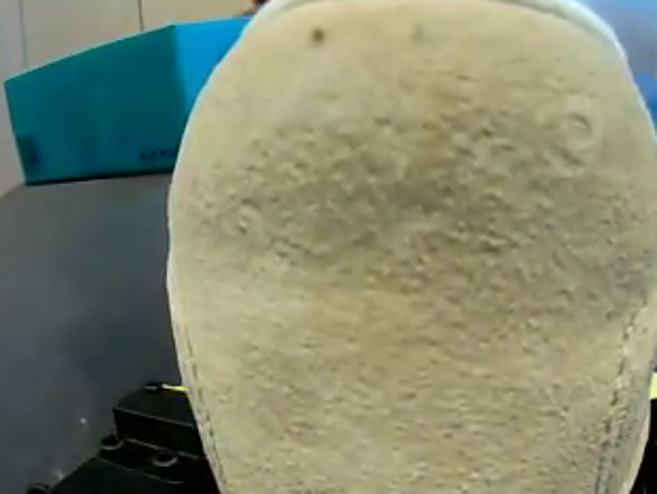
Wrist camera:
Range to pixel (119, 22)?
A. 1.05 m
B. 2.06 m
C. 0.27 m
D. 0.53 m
B. 2.06 m
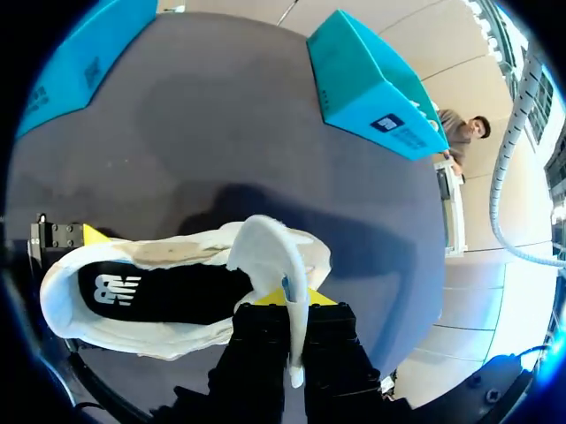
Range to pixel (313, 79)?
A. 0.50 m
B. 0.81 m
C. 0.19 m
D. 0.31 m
D. 0.31 m
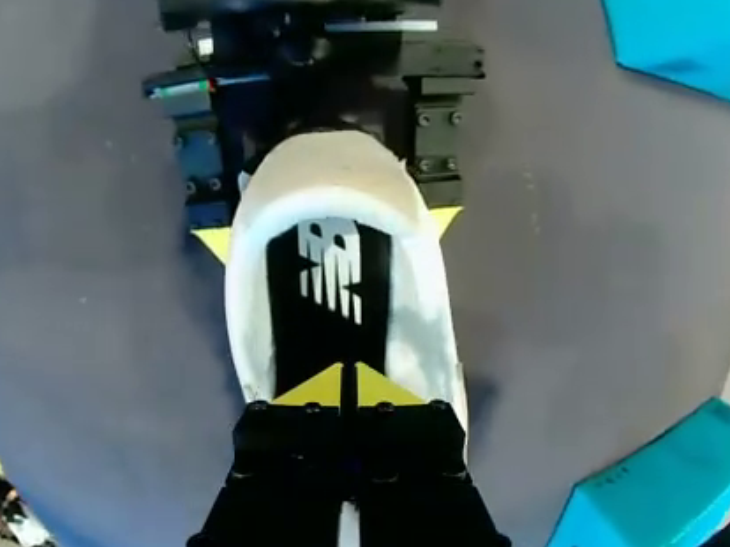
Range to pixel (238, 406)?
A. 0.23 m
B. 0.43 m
A. 0.23 m
